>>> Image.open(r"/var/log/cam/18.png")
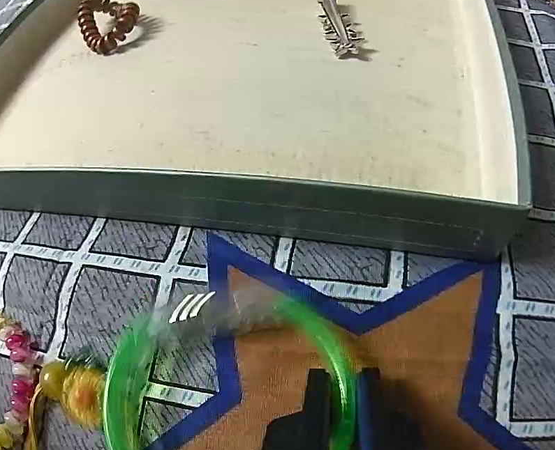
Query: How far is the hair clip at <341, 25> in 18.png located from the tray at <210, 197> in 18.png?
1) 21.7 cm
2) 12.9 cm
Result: 2
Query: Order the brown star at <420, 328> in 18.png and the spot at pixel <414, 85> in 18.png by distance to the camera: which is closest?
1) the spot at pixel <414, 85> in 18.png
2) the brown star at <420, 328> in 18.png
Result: 2
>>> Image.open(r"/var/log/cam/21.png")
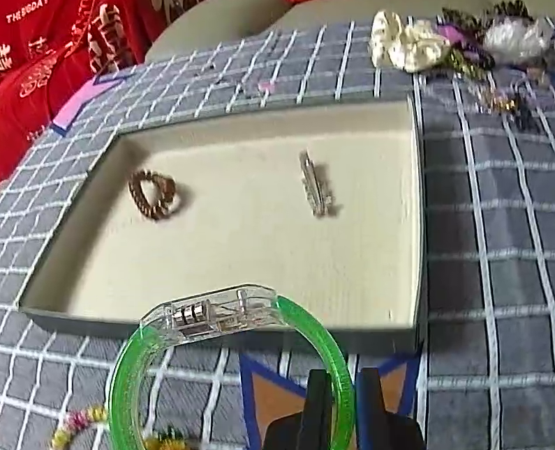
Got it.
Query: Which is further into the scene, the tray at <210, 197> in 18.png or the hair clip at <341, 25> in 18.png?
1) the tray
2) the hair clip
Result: 2
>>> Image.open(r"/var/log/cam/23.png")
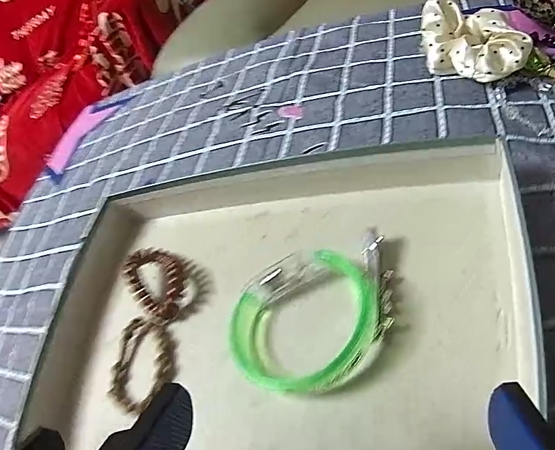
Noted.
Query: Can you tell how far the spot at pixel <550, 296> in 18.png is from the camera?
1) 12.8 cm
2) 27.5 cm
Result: 1
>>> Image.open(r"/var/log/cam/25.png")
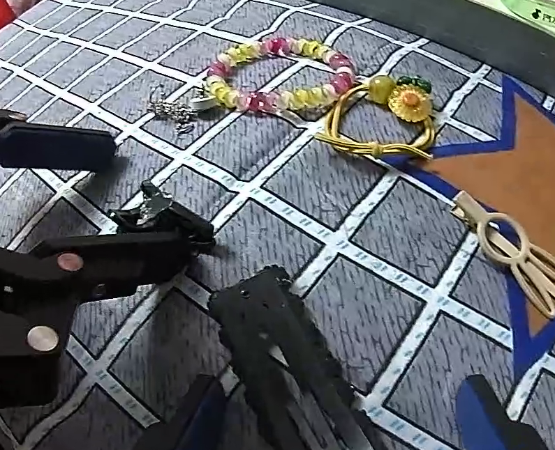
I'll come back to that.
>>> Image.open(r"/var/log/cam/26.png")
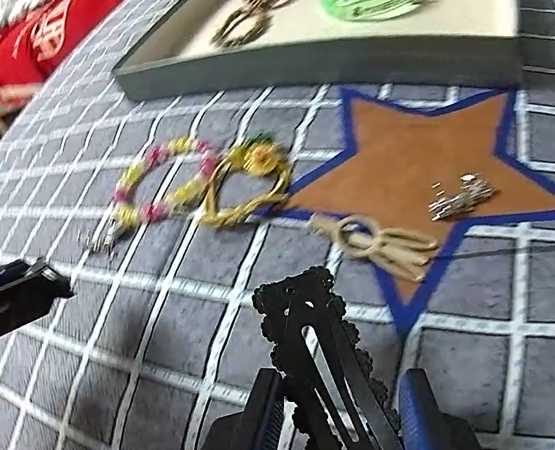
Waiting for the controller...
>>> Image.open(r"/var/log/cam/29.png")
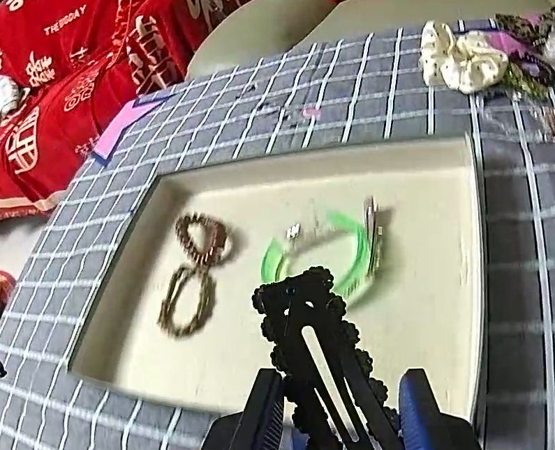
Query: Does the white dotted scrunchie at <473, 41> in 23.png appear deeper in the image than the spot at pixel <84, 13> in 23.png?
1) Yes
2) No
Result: 2
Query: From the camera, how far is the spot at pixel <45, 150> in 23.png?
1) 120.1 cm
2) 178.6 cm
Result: 1
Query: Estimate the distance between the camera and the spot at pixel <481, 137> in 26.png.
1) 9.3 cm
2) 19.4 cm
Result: 2
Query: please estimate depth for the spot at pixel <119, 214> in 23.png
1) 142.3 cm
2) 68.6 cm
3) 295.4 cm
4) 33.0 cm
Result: 4
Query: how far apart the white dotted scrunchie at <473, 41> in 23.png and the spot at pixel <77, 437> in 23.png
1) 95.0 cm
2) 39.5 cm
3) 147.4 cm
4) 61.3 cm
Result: 2
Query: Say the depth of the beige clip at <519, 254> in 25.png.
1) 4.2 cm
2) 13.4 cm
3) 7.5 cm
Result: 2
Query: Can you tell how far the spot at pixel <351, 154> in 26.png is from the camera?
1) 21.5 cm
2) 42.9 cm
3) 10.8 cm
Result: 1
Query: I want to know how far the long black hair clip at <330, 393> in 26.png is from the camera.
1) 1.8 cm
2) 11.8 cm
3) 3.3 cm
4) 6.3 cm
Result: 2
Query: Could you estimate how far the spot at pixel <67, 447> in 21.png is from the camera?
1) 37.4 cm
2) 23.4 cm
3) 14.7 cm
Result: 2
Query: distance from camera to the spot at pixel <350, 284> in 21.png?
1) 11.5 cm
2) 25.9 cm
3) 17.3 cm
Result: 2
